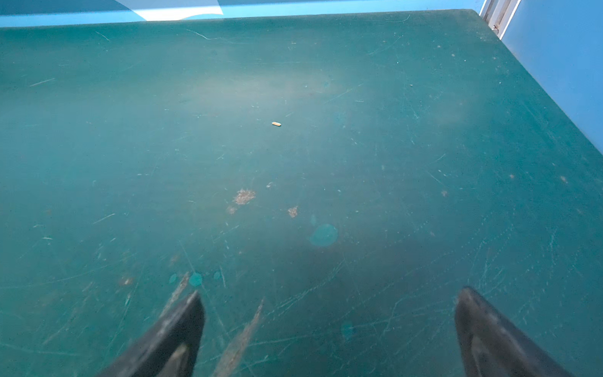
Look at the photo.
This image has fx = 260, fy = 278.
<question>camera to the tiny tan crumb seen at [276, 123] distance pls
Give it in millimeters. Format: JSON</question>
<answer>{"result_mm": 244}</answer>
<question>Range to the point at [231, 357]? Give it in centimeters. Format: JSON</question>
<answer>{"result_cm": 15.5}</answer>
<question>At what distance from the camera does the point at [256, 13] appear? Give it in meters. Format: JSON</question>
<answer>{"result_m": 0.357}</answer>
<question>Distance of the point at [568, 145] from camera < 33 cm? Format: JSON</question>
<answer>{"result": true}</answer>
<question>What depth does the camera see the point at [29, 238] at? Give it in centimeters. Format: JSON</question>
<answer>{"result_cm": 20.5}</answer>
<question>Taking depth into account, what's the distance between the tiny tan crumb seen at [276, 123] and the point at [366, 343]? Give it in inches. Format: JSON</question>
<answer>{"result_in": 7.0}</answer>
